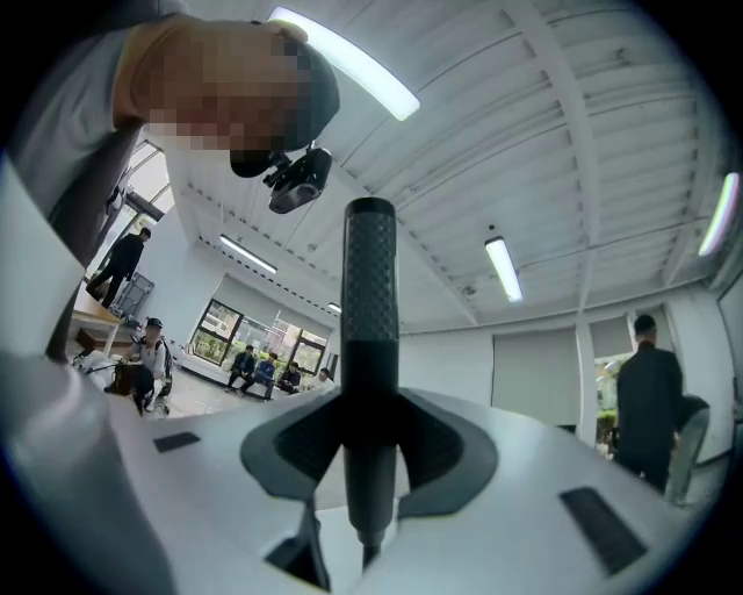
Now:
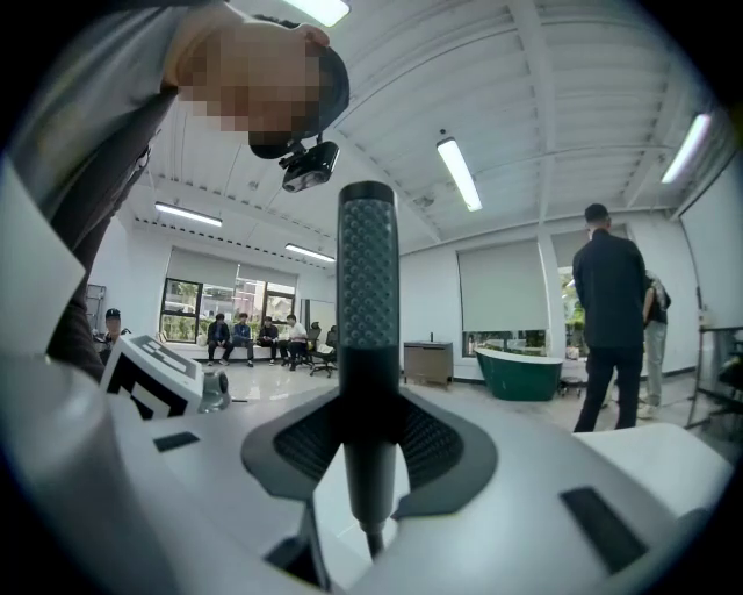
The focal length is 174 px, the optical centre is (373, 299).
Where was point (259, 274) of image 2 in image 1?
[297, 321]
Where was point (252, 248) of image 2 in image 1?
[297, 295]
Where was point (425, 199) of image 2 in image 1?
[468, 288]
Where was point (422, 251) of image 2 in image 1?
[457, 331]
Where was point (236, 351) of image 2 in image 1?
[255, 386]
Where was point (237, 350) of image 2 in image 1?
[257, 386]
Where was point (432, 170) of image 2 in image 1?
[477, 261]
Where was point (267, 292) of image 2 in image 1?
[300, 338]
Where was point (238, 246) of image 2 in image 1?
[285, 291]
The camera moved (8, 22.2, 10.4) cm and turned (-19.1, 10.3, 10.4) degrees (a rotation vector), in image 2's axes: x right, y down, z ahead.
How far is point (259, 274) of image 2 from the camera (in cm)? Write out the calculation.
Same point in image 1: (297, 321)
Lens distortion: too large to triangulate
Estimated depth ≈ 417.1 cm
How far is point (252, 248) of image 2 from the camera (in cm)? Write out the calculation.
Same point in image 1: (297, 295)
Lens distortion: too large to triangulate
Estimated depth ≈ 379.7 cm
